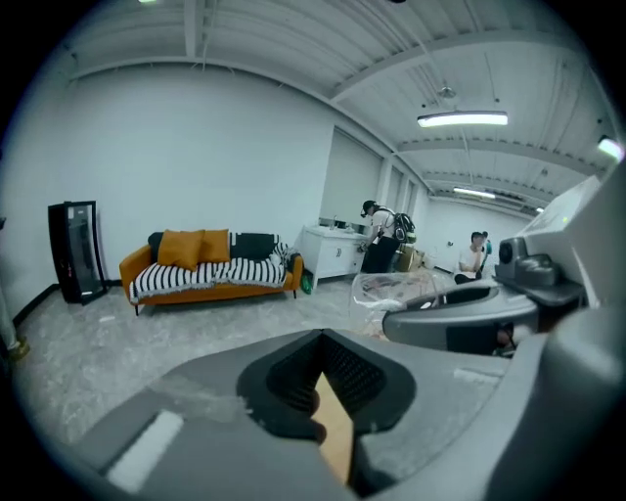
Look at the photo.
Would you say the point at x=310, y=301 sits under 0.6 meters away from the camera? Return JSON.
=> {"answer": false}
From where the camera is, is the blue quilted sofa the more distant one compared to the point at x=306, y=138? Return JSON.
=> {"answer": null}
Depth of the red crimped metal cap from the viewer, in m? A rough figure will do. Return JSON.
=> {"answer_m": null}
